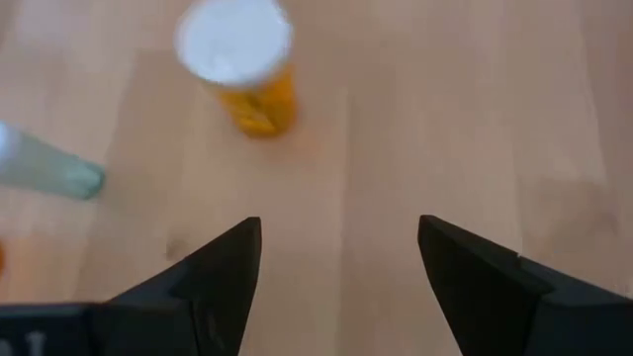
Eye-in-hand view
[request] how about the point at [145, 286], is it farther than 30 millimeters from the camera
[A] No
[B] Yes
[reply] [B]
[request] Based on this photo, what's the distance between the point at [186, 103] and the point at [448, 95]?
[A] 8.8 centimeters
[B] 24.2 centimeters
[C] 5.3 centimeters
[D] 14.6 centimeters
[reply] [D]
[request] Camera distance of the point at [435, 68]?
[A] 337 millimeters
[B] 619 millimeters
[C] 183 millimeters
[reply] [C]
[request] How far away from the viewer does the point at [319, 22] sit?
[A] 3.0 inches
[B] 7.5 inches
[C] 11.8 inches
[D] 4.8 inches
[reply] [B]
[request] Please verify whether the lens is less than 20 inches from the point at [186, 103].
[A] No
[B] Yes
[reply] [B]
